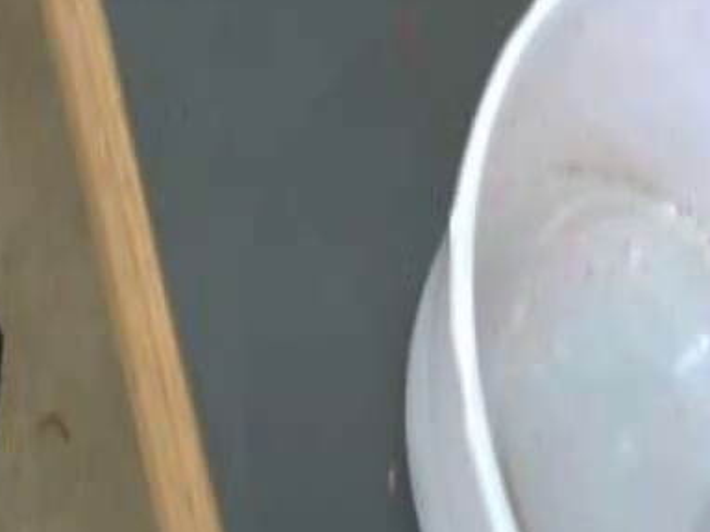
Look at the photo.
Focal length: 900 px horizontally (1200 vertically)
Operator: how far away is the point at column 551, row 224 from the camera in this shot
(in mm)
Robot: 379
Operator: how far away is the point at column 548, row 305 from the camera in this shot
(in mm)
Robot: 370
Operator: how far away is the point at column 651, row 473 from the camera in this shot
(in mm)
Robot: 371
